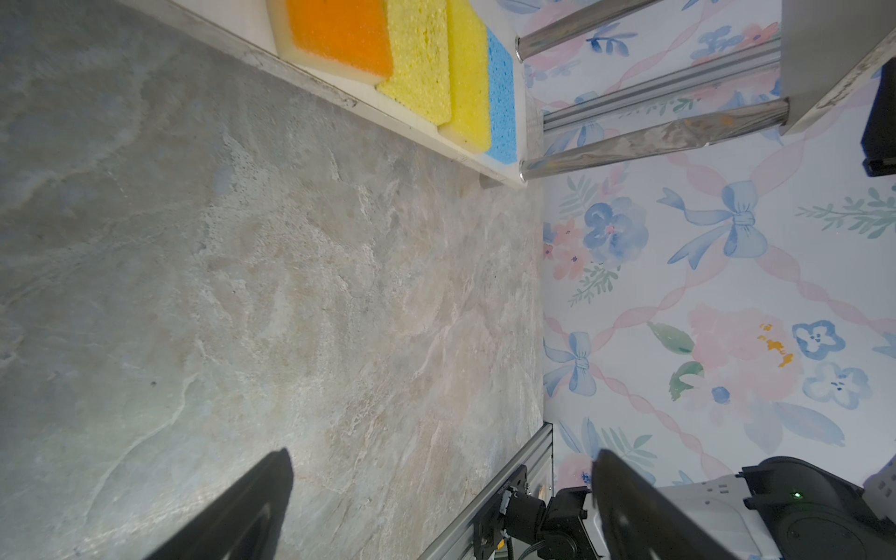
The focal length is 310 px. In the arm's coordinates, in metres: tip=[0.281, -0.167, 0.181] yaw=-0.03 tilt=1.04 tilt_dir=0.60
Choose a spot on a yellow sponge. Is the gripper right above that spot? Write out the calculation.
Yellow sponge: at (418, 84)
Where the gripper would land: (209, 388)
Gap right in the picture: about 0.094 m
Gap up in the picture: about 0.202 m
Picture right, in the arm's axes = (cos(yaw), sin(yaw)) = (cos(-0.03), sin(-0.03)) = (1.000, -0.030)
Picture up, in the arm's axes = (-sin(yaw), cos(yaw)) = (0.030, 1.000)
Move = gap right * picture right + gap up * picture up = 0.094 * (1.000, -0.030) + 0.202 * (0.030, 1.000) = (0.100, 0.199) m
Target = tip + move = (0.281, -0.167) + (0.100, 0.199) = (0.381, 0.032) m
Distance to move = sqrt(0.100^2 + 0.199^2) = 0.223 m
Lined up (within 0.02 m)? 0.223 >= 0.02, so no
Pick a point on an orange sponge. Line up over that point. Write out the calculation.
Orange sponge: at (331, 36)
Where the gripper would land: (209, 388)
Gap right in the picture: about 0.018 m
Gap up in the picture: about 0.183 m
Picture right, in the arm's axes = (cos(yaw), sin(yaw)) = (cos(-0.03), sin(-0.03)) = (1.000, -0.030)
Picture up, in the arm's axes = (-sin(yaw), cos(yaw)) = (0.030, 1.000)
Move = gap right * picture right + gap up * picture up = 0.018 * (1.000, -0.030) + 0.183 * (0.030, 1.000) = (0.023, 0.182) m
Target = tip + move = (0.281, -0.167) + (0.023, 0.182) = (0.304, 0.015) m
Distance to move = sqrt(0.023^2 + 0.182^2) = 0.183 m
Already lined up (within 0.02 m)? 0.183 >= 0.02, so no
